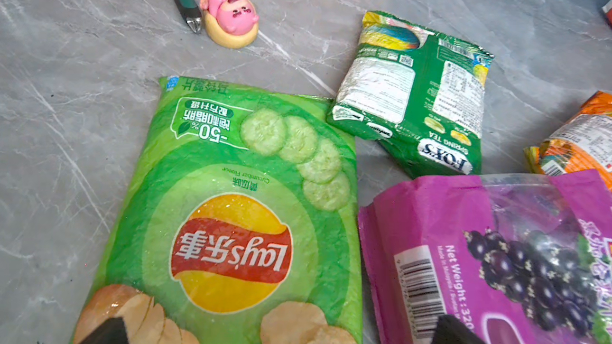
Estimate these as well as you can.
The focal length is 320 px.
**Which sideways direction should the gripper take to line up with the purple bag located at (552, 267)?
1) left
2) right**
2

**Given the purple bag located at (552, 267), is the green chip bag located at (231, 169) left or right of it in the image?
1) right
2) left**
2

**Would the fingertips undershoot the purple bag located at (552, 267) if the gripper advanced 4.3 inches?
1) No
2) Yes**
1

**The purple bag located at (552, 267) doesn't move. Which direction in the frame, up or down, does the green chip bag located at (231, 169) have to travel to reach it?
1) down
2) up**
1

